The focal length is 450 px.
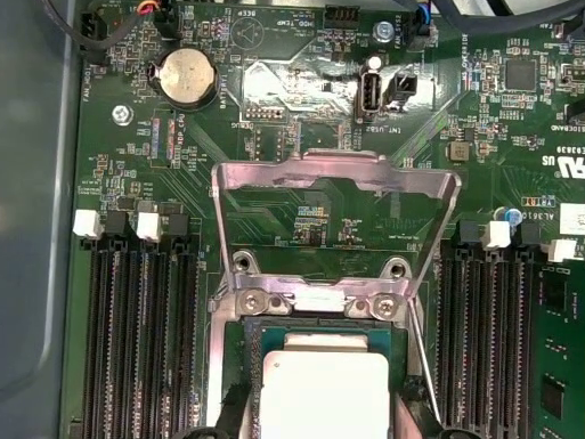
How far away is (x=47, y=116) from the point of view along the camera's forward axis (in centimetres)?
14.9

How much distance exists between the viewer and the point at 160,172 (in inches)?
6.51

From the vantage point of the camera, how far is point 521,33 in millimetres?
167

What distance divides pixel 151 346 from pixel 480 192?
0.432 feet

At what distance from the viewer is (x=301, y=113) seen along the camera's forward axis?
0.166 m

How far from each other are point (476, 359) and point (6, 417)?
0.154 meters

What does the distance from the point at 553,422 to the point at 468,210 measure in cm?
7.5

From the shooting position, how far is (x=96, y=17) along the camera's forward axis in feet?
0.514

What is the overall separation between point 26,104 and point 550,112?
0.590 ft

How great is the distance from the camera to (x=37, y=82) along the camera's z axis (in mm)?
142

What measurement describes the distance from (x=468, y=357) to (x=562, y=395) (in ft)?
0.100

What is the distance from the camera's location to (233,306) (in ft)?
0.530

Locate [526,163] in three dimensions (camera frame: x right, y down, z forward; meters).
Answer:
(0.087, -0.021, 0.165)

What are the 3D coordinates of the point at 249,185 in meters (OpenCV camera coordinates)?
(-0.016, -0.013, 0.166)

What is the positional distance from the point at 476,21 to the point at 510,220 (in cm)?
7.0

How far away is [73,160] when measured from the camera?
16.4cm

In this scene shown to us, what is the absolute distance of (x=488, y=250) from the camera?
0.151 metres

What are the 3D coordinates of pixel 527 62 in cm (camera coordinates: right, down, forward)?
(8.8, -5.9, 16.6)
